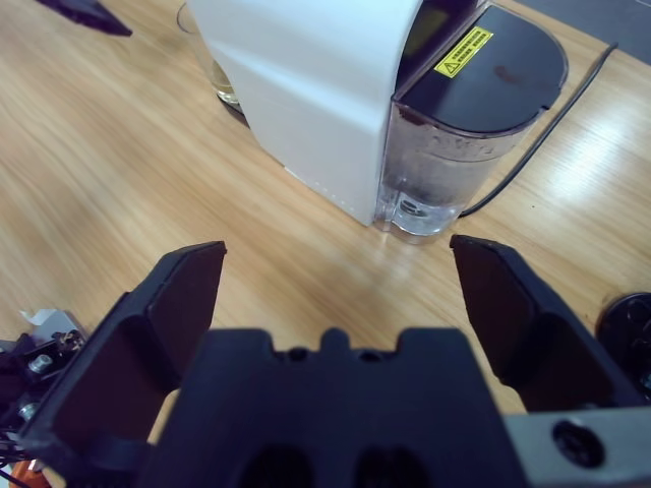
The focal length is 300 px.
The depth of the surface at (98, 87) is 0.421 m.
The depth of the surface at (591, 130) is 0.348 m.
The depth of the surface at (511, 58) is 0.171 m.
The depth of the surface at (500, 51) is 0.174 m.
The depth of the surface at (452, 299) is 0.297 m.
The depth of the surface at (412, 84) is 0.169 m.
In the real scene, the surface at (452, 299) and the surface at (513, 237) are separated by 0.095 m, point to point.
